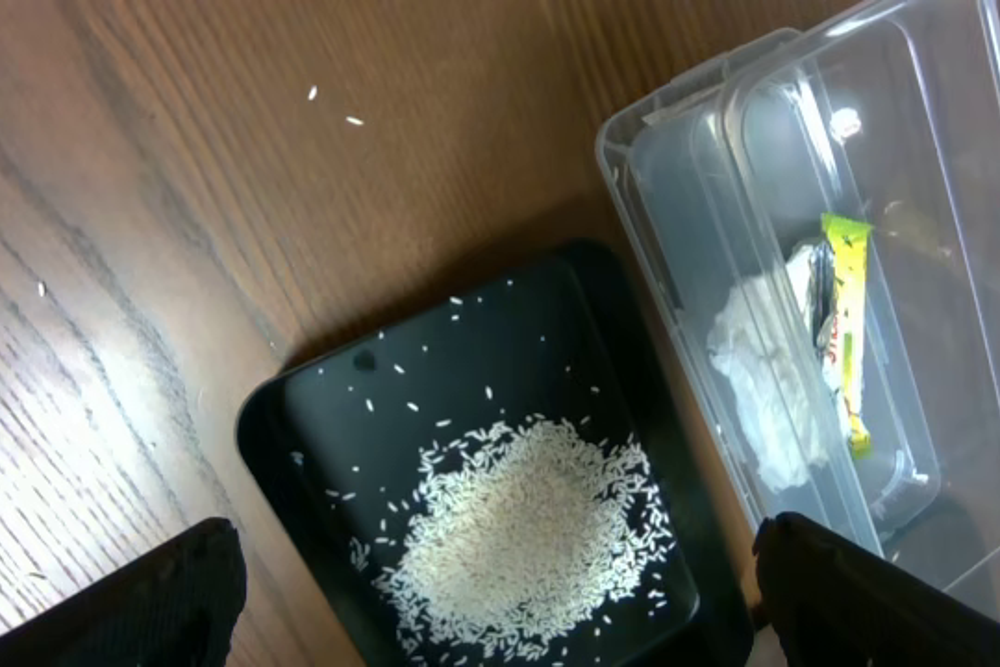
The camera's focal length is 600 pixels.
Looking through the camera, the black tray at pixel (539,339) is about 319 millimetres away.
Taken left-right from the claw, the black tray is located 23 millimetres right.
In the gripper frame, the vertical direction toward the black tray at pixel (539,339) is down.
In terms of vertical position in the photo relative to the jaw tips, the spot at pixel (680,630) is further down.
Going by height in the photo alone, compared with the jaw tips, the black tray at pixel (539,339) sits higher.
